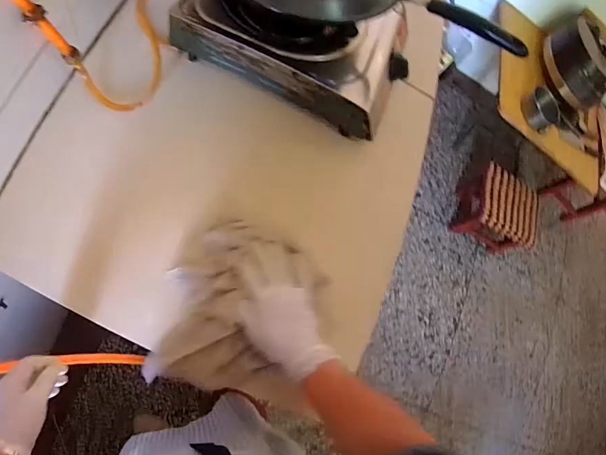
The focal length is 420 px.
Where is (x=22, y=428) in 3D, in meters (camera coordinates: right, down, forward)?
(-0.285, 0.223, 0.341)

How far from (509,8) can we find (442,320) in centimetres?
121.9

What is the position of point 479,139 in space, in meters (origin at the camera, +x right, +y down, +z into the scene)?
(0.859, -0.398, 1.845)

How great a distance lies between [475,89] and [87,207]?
76.52 inches

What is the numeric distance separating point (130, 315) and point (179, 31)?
1.412 ft

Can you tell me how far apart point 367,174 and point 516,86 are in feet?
3.32

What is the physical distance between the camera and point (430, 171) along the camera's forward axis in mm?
1681

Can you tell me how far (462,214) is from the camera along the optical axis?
168.5 cm

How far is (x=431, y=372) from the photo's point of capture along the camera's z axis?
147.7 cm

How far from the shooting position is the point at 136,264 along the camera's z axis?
532 millimetres

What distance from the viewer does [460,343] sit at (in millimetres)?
1529

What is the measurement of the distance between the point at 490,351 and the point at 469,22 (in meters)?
1.41

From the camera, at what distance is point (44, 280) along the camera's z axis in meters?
0.49

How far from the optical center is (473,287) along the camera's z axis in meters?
1.61

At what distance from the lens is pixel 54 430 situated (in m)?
1.03

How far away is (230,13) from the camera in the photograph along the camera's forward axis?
57.8cm

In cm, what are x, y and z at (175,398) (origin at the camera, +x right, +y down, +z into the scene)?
(-38.5, 55.3, 123.2)

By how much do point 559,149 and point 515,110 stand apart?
0.23m
